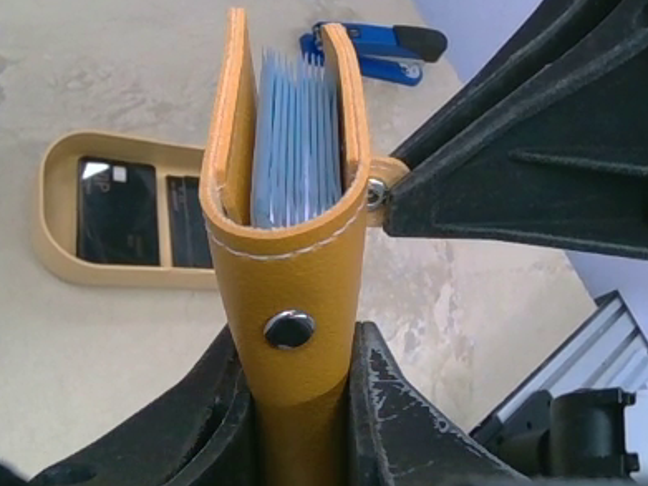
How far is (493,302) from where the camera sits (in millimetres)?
711

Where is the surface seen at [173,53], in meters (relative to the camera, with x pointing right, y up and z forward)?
(-0.129, 0.162, 0.608)

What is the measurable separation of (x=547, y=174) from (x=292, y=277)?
11.2cm

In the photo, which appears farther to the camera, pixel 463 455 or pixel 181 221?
pixel 181 221

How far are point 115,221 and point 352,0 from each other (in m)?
0.406

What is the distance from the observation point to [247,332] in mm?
99

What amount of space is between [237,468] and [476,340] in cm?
62.1

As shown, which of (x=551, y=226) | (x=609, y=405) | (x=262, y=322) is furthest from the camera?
(x=609, y=405)

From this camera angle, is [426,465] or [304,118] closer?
[426,465]

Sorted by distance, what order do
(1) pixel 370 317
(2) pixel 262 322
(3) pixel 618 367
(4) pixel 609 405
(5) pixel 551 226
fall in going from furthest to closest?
1. (3) pixel 618 367
2. (1) pixel 370 317
3. (4) pixel 609 405
4. (5) pixel 551 226
5. (2) pixel 262 322

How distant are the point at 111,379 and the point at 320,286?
42.0 cm

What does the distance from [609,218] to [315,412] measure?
11.6 cm

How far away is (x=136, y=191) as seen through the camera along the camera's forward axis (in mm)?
519

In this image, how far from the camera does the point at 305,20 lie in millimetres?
715

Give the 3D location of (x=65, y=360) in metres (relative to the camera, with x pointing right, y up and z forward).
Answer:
(-0.167, -0.076, 0.467)

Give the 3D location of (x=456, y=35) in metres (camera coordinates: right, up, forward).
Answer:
(0.157, 0.245, 0.828)

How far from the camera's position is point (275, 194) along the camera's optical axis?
100 mm

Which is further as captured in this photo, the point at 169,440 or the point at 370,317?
the point at 370,317

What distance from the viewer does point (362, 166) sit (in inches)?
3.83

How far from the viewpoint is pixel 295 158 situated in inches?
4.21

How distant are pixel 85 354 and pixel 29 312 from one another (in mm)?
45

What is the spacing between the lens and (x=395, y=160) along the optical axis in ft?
0.622

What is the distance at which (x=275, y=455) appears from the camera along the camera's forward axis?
0.118m
